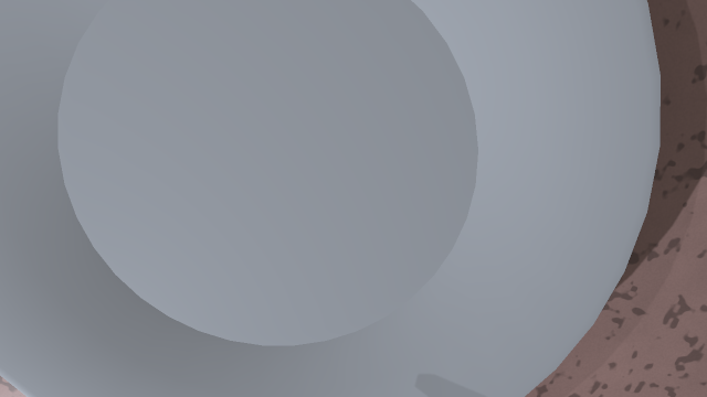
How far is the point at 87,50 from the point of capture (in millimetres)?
158

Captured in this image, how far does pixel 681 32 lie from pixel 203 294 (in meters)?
0.176

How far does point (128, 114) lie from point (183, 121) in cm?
1.7

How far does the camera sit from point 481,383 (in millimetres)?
184

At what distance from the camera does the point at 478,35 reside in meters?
0.154

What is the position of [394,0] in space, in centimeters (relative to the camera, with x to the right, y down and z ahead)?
(1.2, -5.8, 15.4)

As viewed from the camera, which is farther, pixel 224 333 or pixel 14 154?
pixel 224 333

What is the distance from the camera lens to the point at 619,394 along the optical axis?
0.203m

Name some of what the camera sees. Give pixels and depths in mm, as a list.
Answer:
- plate [316,192]: 173 mm

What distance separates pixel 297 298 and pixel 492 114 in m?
0.090

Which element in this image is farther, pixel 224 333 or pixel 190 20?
pixel 224 333

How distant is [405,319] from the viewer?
186mm

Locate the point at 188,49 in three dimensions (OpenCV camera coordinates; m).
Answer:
(-0.050, -0.045, 0.158)

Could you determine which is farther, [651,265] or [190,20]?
[651,265]

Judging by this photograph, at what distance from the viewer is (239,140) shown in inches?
6.58

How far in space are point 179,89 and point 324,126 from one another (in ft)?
0.150

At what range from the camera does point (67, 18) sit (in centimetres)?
15.4

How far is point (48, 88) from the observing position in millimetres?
161
